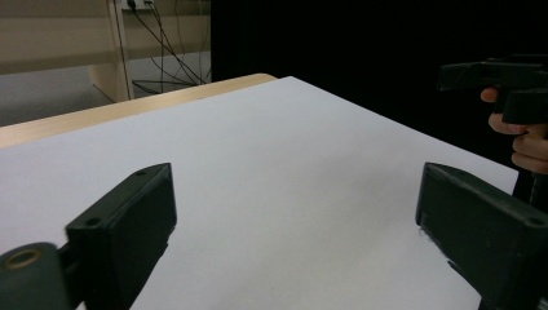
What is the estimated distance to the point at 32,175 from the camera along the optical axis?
0.323 metres

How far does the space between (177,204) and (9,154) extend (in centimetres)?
22.8

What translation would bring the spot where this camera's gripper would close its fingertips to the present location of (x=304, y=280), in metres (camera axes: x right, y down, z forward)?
(0.019, 0.110, 0.149)

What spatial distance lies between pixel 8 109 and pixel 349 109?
2048 mm

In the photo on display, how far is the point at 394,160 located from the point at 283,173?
0.202m

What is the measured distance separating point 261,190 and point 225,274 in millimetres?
124

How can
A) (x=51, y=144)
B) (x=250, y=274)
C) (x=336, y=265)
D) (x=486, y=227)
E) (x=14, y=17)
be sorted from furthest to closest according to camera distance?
(x=14, y=17) → (x=51, y=144) → (x=336, y=265) → (x=250, y=274) → (x=486, y=227)

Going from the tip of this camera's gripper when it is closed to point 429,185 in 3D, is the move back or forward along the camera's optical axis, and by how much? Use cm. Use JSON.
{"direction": "back", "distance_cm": 2.2}

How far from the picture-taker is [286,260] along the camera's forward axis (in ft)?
0.912

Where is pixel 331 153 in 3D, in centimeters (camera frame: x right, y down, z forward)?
(9.3, -0.4, 45.8)

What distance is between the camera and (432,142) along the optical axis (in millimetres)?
543

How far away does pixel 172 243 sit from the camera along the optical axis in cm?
27.5

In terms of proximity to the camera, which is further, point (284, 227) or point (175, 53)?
point (175, 53)

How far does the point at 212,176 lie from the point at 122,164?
0.117m

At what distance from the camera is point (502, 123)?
260mm

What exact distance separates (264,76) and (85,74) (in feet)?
7.056

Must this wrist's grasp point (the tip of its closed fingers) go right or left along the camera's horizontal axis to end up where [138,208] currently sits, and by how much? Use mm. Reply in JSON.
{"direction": "left", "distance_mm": 44}

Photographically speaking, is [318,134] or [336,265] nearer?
[336,265]

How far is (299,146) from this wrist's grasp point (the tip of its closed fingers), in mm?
348

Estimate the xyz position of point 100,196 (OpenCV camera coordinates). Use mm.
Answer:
(-194, 47, 311)

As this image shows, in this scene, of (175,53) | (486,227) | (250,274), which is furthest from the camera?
(175,53)

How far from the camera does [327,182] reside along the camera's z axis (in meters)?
0.392

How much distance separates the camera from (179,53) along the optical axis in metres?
1.850

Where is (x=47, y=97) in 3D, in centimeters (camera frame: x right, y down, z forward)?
(-151.3, -38.5, 185.3)

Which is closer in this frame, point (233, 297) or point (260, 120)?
point (233, 297)

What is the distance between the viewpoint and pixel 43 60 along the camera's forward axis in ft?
4.439

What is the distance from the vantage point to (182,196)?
0.329 m
